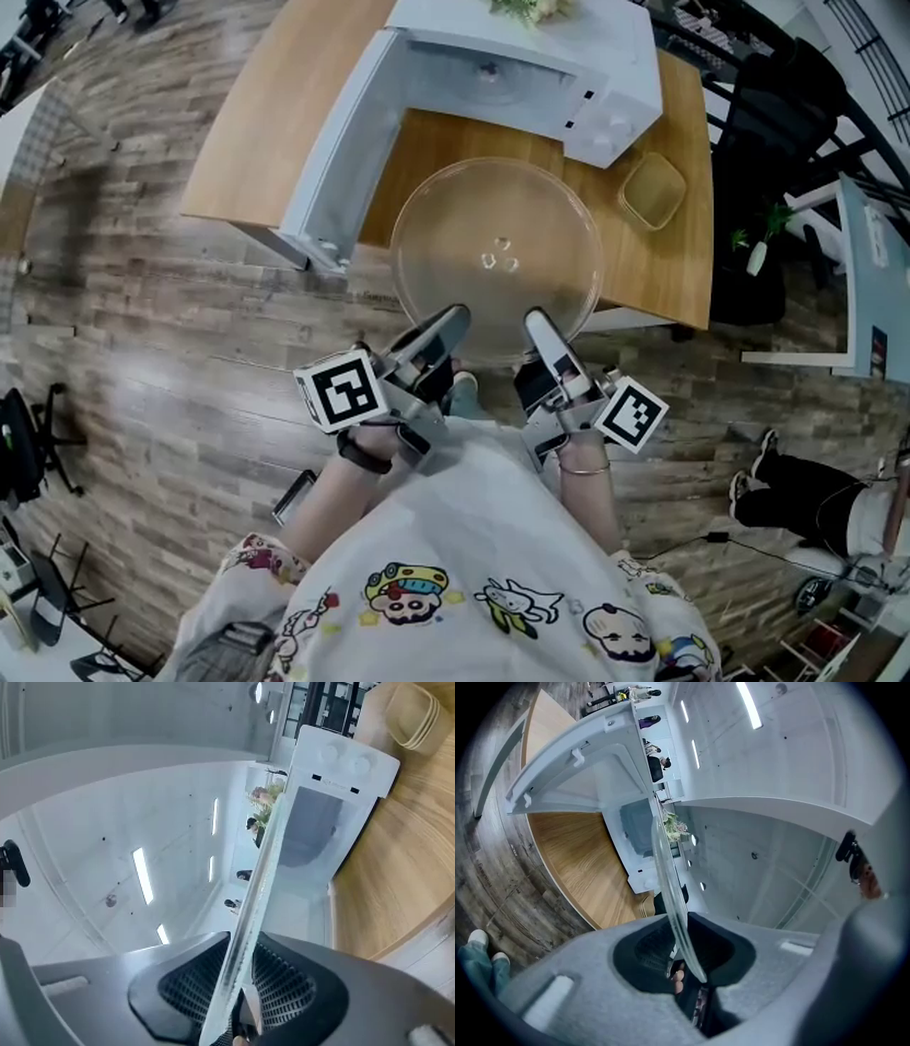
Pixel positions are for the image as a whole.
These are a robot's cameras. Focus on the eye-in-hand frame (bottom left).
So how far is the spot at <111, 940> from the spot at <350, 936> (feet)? 13.8 ft
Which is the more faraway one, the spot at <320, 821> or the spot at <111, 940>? the spot at <111, 940>
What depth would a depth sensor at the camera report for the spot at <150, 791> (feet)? 9.6 ft
